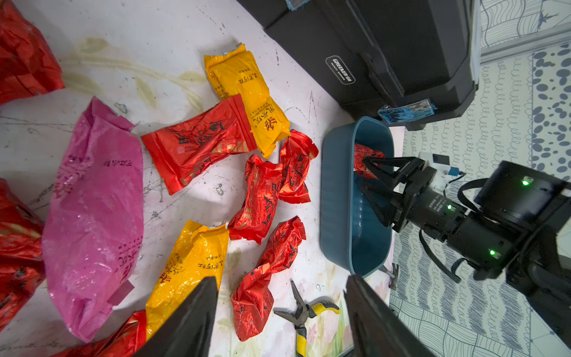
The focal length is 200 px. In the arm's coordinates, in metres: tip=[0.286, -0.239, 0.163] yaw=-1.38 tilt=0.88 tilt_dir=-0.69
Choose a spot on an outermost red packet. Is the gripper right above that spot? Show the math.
Outermost red packet: pixel (252, 299)
Spot straight below the gripper: (200, 241)
Offset right in the picture: about 0.061 m
Offset up in the picture: about -0.071 m
Picture right, in the arm's axes = (cos(yaw), sin(yaw)) = (cos(-1.38), sin(-1.38)) = (0.190, -0.982)
Picture up, in the arm's axes = (-sin(yaw), cos(yaw)) = (0.982, 0.190)
Move = offset right * picture right + offset up * picture up = 0.061 * (0.190, -0.982) + (-0.071) * (0.982, 0.190) = (-0.058, -0.073) m
New position = tip + move = (0.286, -0.239) + (-0.058, -0.073) = (0.228, -0.312) m
Length of the move = sqrt((-0.058)^2 + (-0.073)^2) = 0.093 m
Lined up (within 0.02 m)? 0.093 >= 0.02, so no
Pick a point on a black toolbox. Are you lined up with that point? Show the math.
Black toolbox: pixel (383, 52)
Spot straight below the gripper: (200, 241)
Offset right in the picture: about 0.183 m
Offset up in the picture: about 0.192 m
Picture right, in the arm's axes = (cos(yaw), sin(yaw)) = (cos(-1.38), sin(-1.38)) = (0.190, -0.982)
Picture up, in the arm's axes = (-sin(yaw), cos(yaw)) = (0.982, 0.190)
Move = offset right * picture right + offset up * picture up = 0.183 * (0.190, -0.982) + 0.192 * (0.982, 0.190) = (0.223, -0.143) m
New position = tip + move = (0.286, -0.239) + (0.223, -0.143) = (0.509, -0.382) m
Length of the move = sqrt(0.223^2 + (-0.143)^2) = 0.265 m
Lined up (within 0.02 m)? 0.265 >= 0.02, so no
